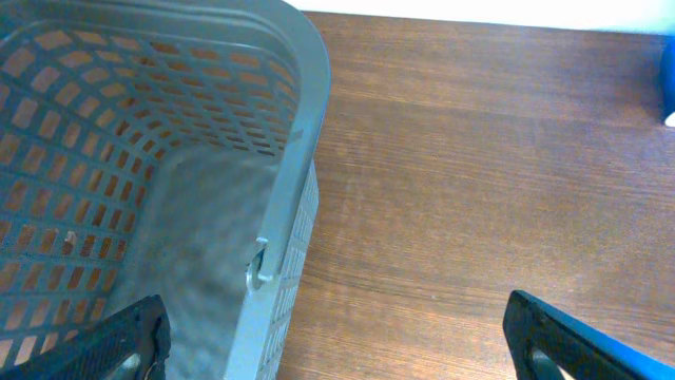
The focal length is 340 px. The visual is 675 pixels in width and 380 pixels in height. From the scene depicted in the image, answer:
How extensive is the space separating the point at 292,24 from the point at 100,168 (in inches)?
12.16

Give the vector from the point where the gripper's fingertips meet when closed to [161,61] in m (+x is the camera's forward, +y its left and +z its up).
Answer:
(0.203, 0.154, 0.147)

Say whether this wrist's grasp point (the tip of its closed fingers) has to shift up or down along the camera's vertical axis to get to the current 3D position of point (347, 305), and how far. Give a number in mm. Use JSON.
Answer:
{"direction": "down", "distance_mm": 113}

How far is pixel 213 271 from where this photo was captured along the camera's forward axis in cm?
43.7

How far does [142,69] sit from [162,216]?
8.51 inches

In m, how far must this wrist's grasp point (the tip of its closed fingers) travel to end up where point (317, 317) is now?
0.368

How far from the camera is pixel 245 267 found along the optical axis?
43.3 cm

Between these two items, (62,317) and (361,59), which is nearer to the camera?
(62,317)

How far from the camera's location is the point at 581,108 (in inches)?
18.63

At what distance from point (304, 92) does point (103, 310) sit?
0.413m

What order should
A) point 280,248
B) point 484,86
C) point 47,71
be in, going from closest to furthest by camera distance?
1. point 280,248
2. point 47,71
3. point 484,86

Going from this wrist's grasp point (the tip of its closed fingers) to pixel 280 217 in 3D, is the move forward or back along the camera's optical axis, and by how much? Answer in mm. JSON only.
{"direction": "forward", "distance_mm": 88}

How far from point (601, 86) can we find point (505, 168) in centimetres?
18.7

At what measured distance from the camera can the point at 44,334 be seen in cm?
35.3

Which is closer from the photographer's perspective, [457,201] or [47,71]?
[47,71]

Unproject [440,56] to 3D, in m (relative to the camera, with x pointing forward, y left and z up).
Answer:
(0.517, -0.154, 0.203)

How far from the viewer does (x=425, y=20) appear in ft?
1.755

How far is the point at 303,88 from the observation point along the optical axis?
0.655 ft

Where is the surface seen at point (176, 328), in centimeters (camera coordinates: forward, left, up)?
(42.3, 20.1, -17.2)

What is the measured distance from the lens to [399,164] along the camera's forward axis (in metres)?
0.480

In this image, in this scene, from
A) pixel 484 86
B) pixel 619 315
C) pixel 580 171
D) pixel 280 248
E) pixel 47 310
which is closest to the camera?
pixel 280 248

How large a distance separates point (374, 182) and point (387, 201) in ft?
0.105

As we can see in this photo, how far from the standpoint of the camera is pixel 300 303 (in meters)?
0.445

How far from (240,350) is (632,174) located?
1.710 feet

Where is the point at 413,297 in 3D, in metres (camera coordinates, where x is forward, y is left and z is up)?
(0.433, -0.095, -0.134)

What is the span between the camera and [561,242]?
0.431 metres

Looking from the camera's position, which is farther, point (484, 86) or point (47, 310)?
point (484, 86)
